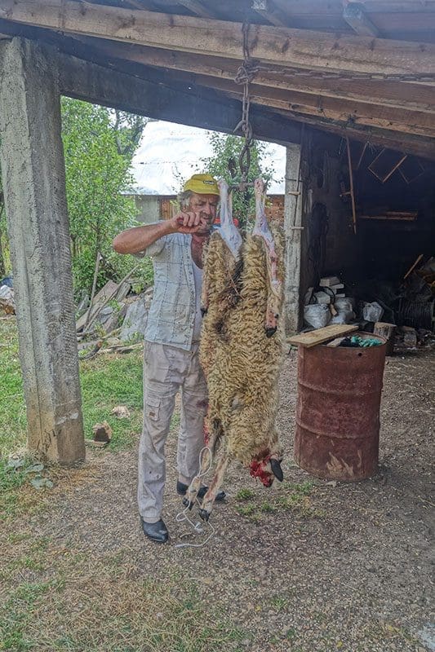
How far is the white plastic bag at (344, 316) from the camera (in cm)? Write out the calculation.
Endpoints: (331, 319), (355, 317)
Real span: about 38.1 cm
Span in pixels = sqrt((355 - 331)^2 + (319 - 317)^2) = 24 px
Focal length: about 490 px
Distance = focal length * real span / span in pixels = 490 * 38.1 / 24 = 777.9 cm
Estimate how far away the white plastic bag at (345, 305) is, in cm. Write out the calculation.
Endpoints: (334, 304), (353, 304)
Real span: about 31.5 cm
Span in pixels = 353 - 334 = 19 px
Distance = focal length * real span / span in pixels = 490 * 31.5 / 19 = 812.4 cm
